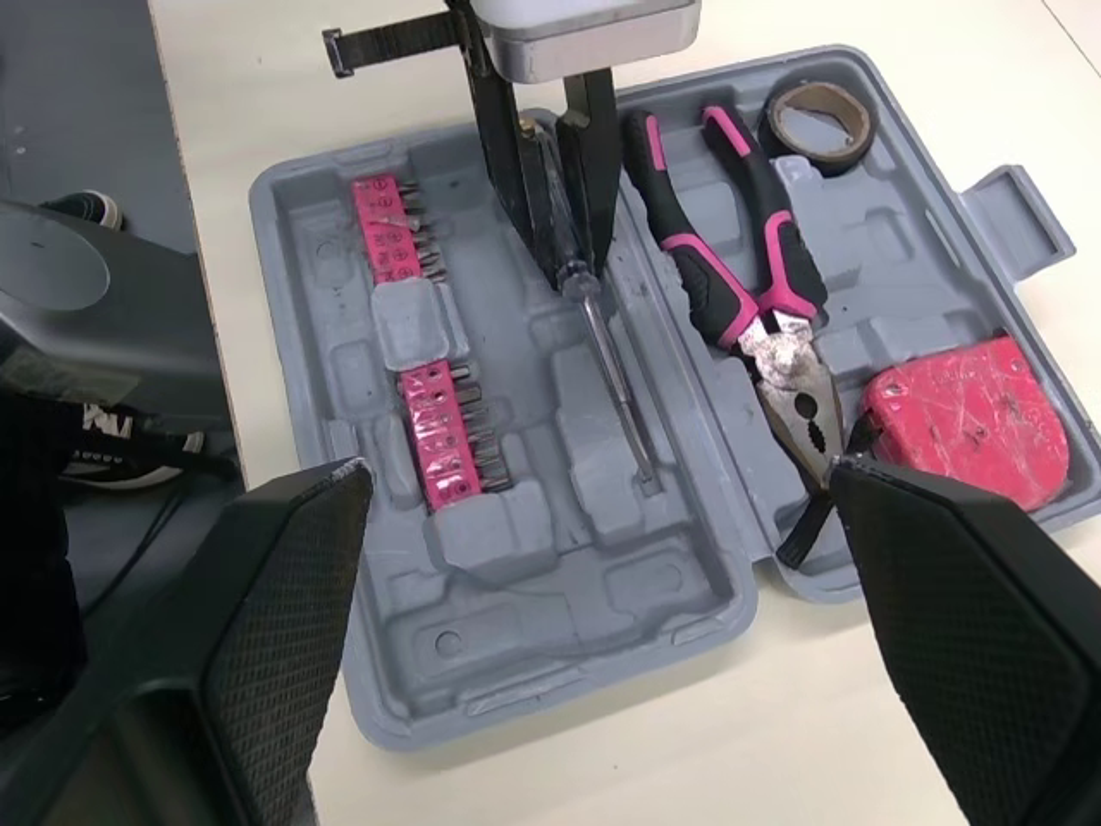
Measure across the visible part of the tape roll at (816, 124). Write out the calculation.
Real size ~ 4.3 cm
Edges: (765, 105), (870, 145)
Size in the image = sqrt((870 - 765)**2 + (145 - 105)**2) = 112 px
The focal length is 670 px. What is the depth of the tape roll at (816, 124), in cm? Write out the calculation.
Distance = focal length * real size / size in the image = 670 * 4.3 / 112 = 25.7 cm
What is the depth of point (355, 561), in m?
0.10
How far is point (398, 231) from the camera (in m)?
0.23
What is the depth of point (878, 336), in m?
0.23
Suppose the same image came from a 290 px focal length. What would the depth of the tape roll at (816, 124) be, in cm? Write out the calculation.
Distance = focal length * real size / size in the image = 290 * 4.3 / 112 = 11.1 cm
